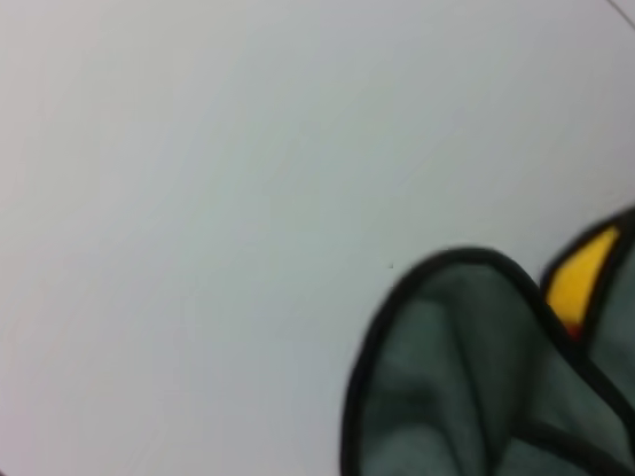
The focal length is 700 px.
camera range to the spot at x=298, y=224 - 32.0 centimeters
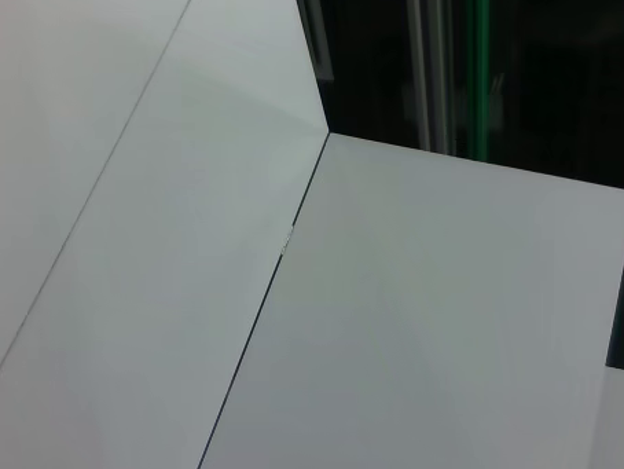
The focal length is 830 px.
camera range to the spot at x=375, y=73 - 324.1 centimeters
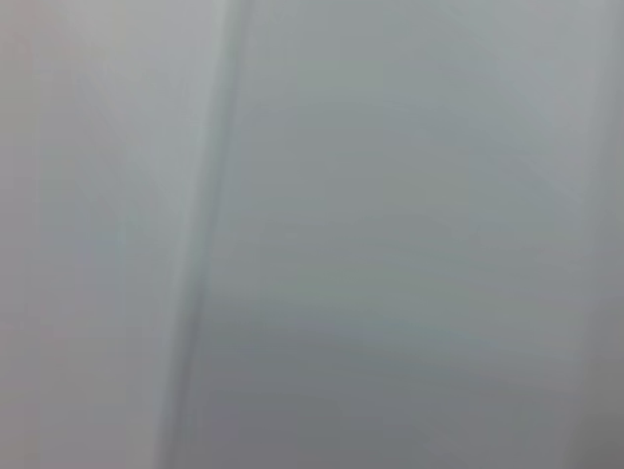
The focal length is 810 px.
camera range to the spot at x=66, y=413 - 65.0 centimeters
